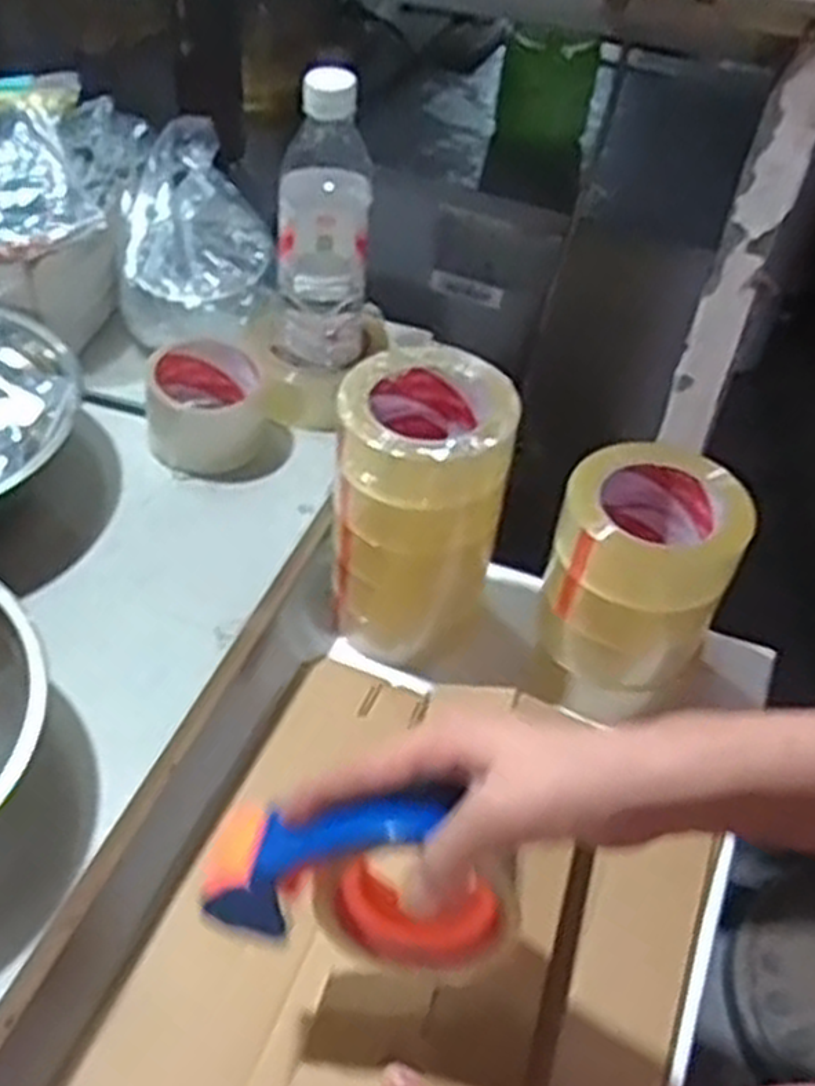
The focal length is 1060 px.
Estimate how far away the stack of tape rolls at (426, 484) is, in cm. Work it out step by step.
Opposite edges: (430, 343), (422, 656)
Physical size ≈ 21.5 cm
Size in pixels = √((430 - 422)² + (656 - 343)²) = 313 px
Distance from the camera = focal length · physical size / size in pixels = 1060 · 21.5 / 313 = 72.8 cm
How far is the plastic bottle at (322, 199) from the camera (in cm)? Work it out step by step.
Opposite edges: (332, 63), (322, 368)
Physical size ≈ 21.5 cm
Size in pixels = √((332 - 322)² + (368 - 63)²) = 305 px
Distance from the camera = focal length · physical size / size in pixels = 1060 · 21.5 / 305 = 74.7 cm
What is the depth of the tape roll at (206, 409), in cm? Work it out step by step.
Opposite edges: (206, 339), (206, 478)
Physical size ≈ 10.2 cm
Size in pixels = 478 - 339 = 139 px
Distance from the camera = focal length · physical size / size in pixels = 1060 · 10.2 / 139 = 77.8 cm
